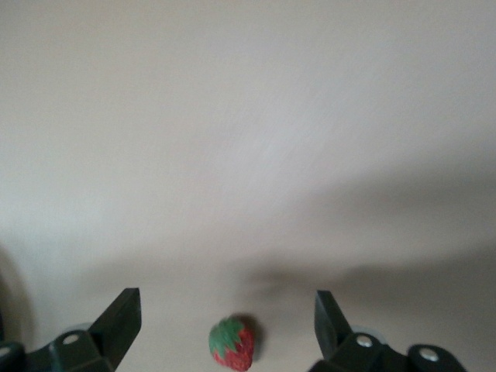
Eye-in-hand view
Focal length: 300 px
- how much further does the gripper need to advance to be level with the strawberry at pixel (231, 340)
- Something like 4.7 cm.
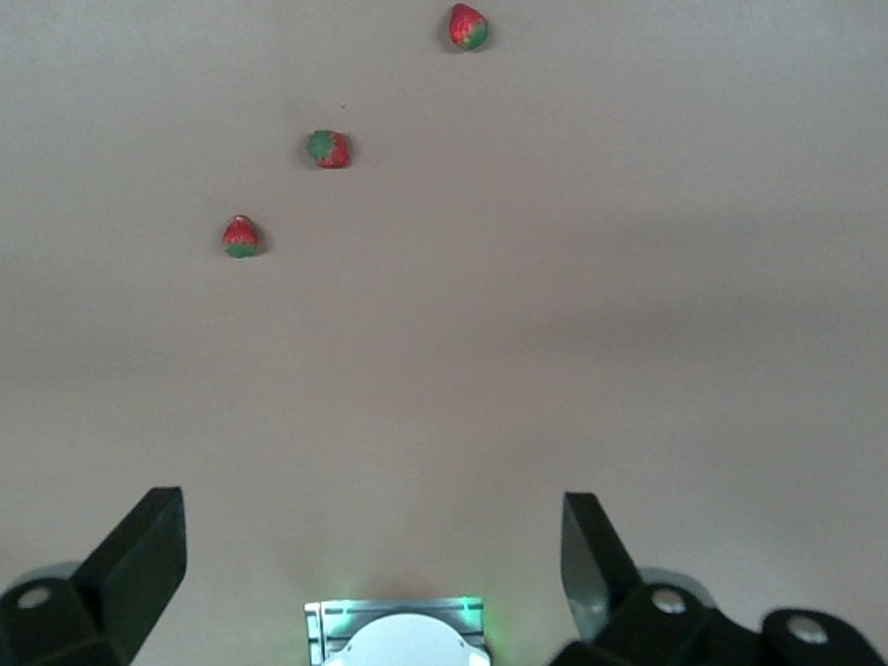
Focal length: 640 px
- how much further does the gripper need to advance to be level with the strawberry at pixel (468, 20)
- Something like 37.5 cm.
